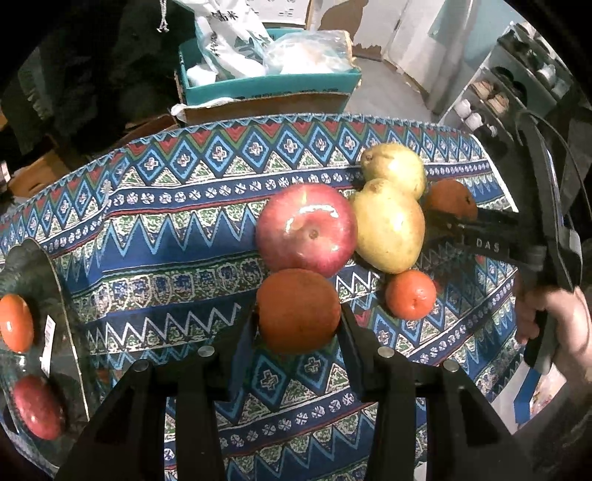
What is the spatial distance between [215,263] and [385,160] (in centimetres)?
17.1

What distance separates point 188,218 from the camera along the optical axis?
0.176 m

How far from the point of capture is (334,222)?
14.4 centimetres

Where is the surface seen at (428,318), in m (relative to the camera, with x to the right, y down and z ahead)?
(0.139, 0.071, 0.198)

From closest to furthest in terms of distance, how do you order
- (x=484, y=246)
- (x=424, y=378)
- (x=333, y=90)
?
(x=424, y=378) → (x=484, y=246) → (x=333, y=90)

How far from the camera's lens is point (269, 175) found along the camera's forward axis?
0.210 metres

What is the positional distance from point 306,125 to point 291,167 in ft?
0.184

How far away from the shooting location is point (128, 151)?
6.53 inches

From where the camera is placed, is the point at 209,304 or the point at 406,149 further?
the point at 406,149

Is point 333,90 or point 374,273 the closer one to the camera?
point 374,273

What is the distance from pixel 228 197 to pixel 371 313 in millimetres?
166

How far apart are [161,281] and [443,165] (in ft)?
1.255

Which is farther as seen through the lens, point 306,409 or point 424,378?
point 306,409

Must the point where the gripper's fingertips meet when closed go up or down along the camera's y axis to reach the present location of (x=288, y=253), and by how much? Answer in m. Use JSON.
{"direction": "up", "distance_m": 0.032}

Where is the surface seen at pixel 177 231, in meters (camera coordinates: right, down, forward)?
(-0.096, -0.015, 0.169)

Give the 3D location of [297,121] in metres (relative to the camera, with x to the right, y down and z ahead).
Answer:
(0.003, -0.140, 0.222)

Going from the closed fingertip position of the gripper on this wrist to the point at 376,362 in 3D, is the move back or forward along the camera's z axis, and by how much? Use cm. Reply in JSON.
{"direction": "back", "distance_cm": 6.1}

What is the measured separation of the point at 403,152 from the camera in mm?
184

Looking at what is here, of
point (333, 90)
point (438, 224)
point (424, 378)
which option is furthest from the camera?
point (333, 90)

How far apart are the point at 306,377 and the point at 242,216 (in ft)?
0.475

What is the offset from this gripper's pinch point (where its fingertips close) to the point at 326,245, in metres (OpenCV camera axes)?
(0.020, -0.037, 0.012)

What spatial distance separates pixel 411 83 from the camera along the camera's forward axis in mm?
1138

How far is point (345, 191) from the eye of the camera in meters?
0.225

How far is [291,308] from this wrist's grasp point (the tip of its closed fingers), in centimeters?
3.3

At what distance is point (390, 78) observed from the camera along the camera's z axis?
110.5 centimetres

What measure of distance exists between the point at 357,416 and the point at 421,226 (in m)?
0.169

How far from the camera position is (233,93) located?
30.3 cm
